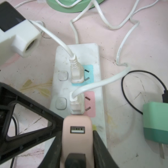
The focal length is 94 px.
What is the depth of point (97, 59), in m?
0.163
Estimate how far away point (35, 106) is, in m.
0.104
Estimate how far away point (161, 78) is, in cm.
16.1
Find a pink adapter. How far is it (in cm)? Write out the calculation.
Position in the image: (76, 124)
Edges: (61, 141), (93, 141)
Size in the image = 93 - 61 = 32 px
Actual size ~ 2.7 cm
Depth = focal length * actual size / size in the image = 94 * 2.7 / 32 = 7.9 cm
